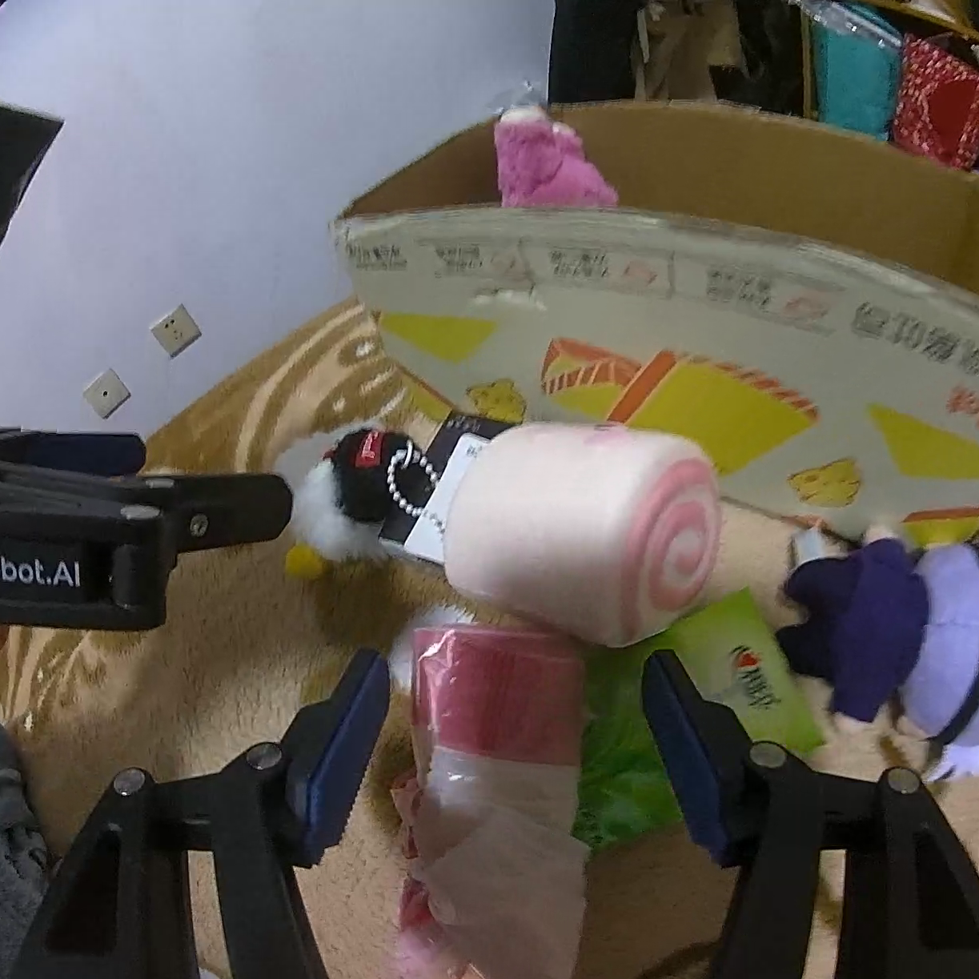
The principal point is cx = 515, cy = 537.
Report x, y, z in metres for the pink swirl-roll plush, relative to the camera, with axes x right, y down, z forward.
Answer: (0.015, 0.000, 0.107)
